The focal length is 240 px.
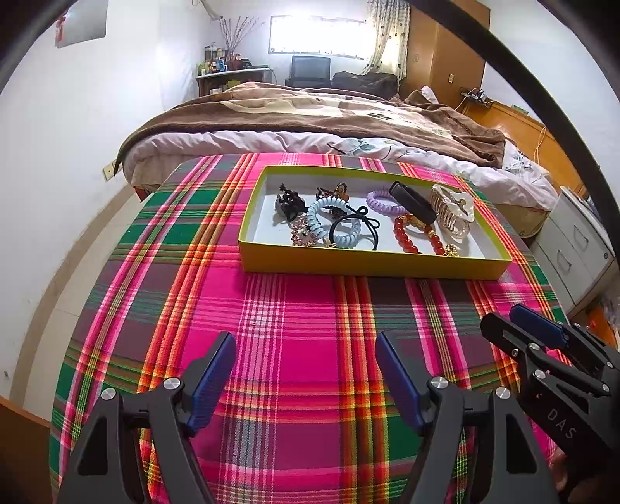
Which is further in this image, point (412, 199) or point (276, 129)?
point (276, 129)

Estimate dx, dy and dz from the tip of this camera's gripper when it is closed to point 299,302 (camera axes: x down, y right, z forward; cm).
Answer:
(-1.1, -0.6, 5.4)

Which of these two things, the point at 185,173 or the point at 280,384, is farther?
the point at 185,173

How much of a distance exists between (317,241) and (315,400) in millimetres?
141

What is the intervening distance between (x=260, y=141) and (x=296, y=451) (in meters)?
0.690

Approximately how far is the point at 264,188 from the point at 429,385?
0.266 metres

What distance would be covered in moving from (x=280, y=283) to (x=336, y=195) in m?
0.132

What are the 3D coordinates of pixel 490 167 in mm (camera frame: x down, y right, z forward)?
(-431, 760, 698)

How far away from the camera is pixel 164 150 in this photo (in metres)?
0.560

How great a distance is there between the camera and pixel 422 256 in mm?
179

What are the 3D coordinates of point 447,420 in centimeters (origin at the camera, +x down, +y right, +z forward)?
(4.6, 4.3, 5.3)

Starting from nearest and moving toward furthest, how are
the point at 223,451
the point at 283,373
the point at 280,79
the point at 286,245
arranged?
the point at 223,451 → the point at 283,373 → the point at 286,245 → the point at 280,79

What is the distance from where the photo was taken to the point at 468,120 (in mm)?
1087

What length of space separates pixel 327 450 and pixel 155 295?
0.179 metres

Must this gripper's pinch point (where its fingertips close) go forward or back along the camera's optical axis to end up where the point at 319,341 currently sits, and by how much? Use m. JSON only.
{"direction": "forward", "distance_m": 0.033}

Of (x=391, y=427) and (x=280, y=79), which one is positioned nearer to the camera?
(x=391, y=427)

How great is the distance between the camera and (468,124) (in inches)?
41.69

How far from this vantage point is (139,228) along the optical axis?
0.236 m

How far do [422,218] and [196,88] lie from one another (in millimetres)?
2665

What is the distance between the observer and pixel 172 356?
14.4 cm

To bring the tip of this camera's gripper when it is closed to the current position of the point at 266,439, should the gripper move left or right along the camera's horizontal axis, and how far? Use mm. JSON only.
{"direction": "left", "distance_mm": 24}

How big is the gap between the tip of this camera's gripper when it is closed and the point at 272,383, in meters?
0.045

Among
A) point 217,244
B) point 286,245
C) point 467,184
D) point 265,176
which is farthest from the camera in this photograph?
point 467,184

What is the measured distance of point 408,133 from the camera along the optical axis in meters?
0.814

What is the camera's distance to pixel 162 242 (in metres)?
0.222

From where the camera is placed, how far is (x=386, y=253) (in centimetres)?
17.9

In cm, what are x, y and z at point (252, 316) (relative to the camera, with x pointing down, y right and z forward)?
(3.4, -4.1, 17.3)
